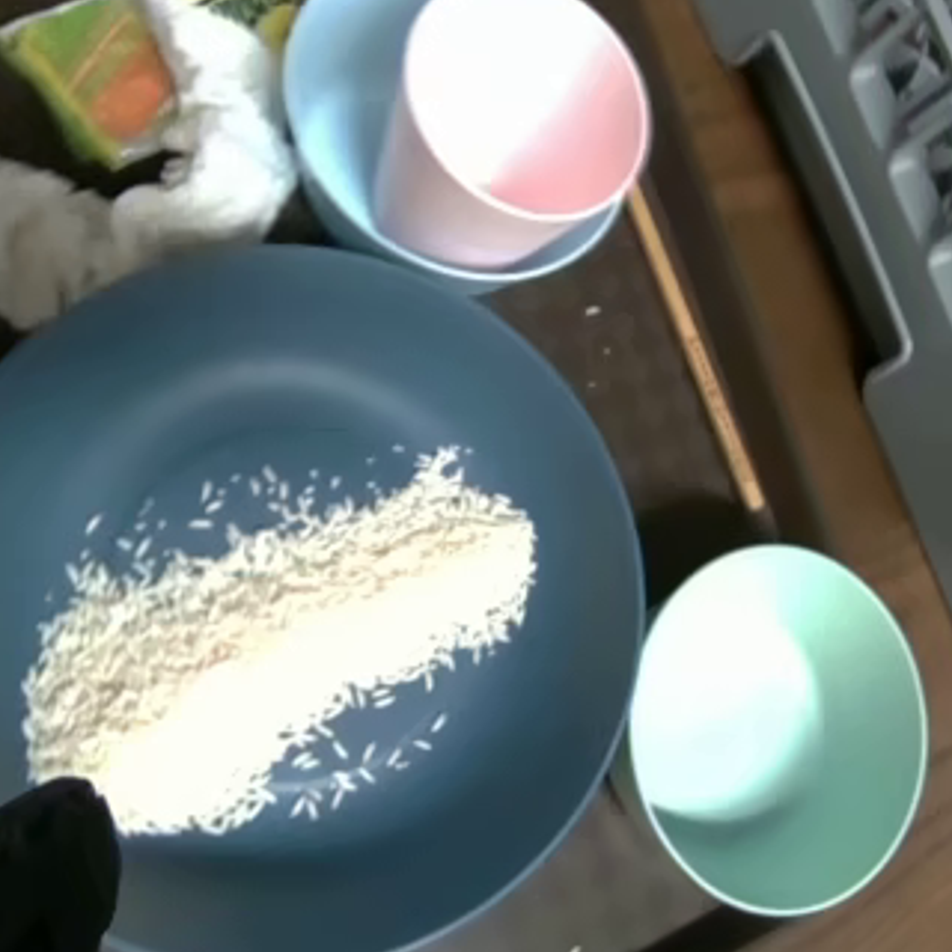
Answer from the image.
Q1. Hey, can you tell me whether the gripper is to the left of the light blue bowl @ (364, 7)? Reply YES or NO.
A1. NO.

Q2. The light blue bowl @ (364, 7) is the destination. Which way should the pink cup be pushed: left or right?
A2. left

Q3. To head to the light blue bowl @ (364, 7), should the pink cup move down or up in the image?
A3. up

